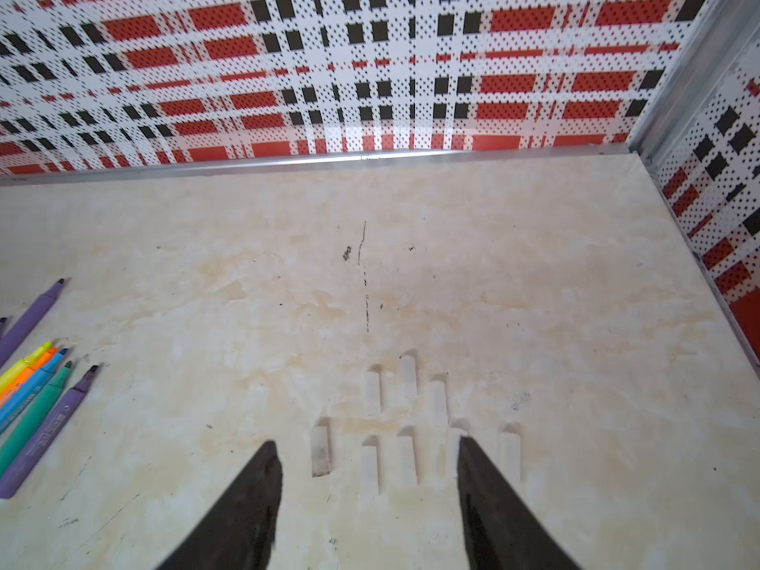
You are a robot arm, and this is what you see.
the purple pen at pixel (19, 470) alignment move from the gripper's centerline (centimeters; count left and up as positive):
[33.3, -19.7]
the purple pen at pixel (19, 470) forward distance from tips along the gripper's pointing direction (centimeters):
13.0
